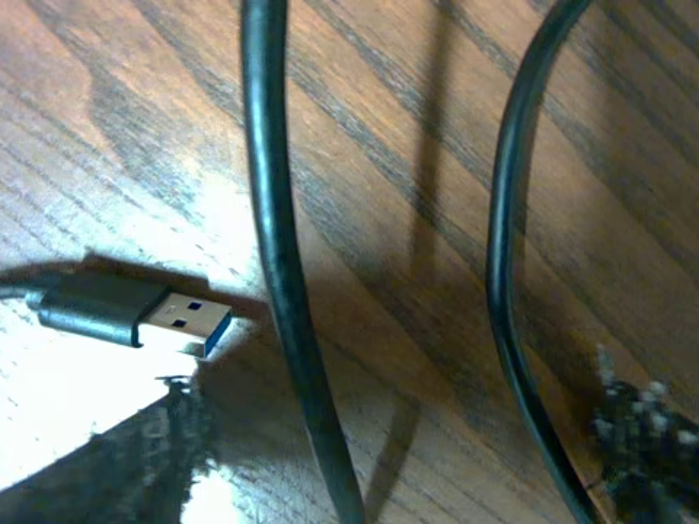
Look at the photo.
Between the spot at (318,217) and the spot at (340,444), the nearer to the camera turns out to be the spot at (340,444).
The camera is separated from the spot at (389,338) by 96 millimeters.
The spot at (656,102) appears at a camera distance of 84 millimeters.
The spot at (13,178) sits 98 millimeters from the camera.
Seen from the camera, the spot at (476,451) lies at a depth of 98 millimeters.
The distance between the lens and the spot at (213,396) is 102 millimeters.
